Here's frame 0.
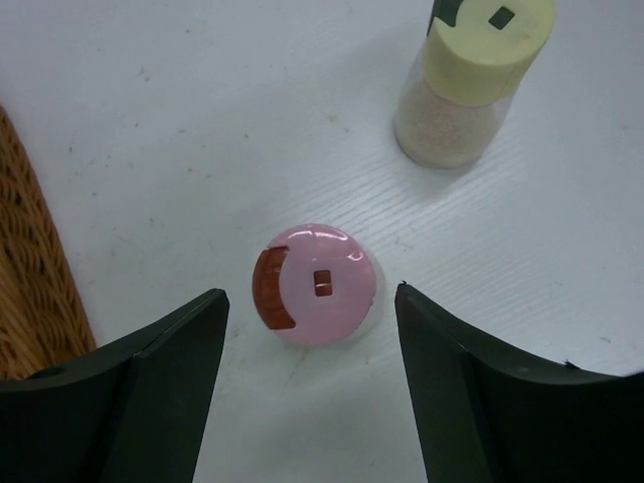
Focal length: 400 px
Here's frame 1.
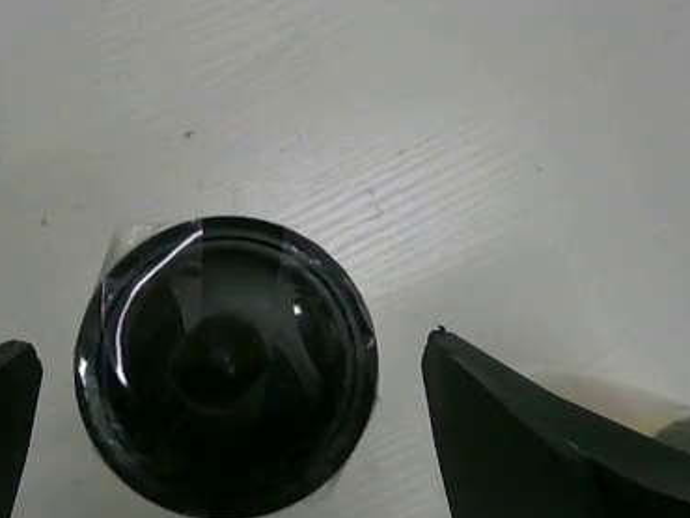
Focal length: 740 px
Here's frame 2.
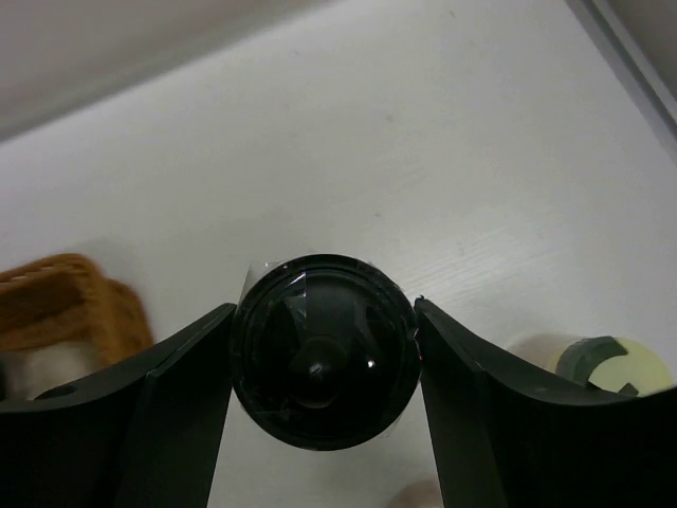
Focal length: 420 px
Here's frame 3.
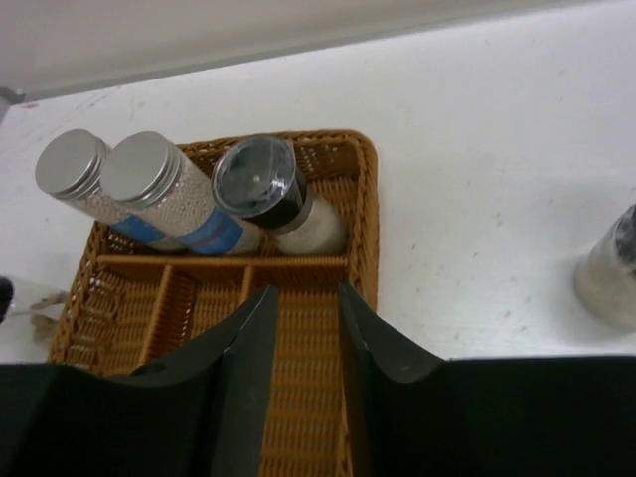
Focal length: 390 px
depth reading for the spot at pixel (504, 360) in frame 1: 267 mm
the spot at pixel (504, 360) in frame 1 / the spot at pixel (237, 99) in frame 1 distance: 134 mm
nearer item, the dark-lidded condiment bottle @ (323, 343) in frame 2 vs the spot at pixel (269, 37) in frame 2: the dark-lidded condiment bottle @ (323, 343) in frame 2
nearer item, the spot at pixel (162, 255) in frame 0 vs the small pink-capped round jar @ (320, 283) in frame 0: the small pink-capped round jar @ (320, 283) in frame 0
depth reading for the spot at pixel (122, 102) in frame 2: 398 mm
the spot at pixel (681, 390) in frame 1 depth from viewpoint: 274 mm
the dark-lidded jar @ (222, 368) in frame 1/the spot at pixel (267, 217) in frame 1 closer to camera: the dark-lidded jar @ (222, 368) in frame 1
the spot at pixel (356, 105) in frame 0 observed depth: 268 mm
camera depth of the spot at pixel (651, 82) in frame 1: 291 mm
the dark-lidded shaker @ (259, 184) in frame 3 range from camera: 252 mm
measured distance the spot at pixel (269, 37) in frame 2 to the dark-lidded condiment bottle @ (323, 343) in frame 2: 371 mm
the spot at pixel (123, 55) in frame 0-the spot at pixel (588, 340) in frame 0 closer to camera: the spot at pixel (588, 340) in frame 0
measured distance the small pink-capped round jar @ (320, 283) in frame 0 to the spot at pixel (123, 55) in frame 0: 257 mm
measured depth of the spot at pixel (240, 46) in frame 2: 396 mm
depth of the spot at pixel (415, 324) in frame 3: 328 mm
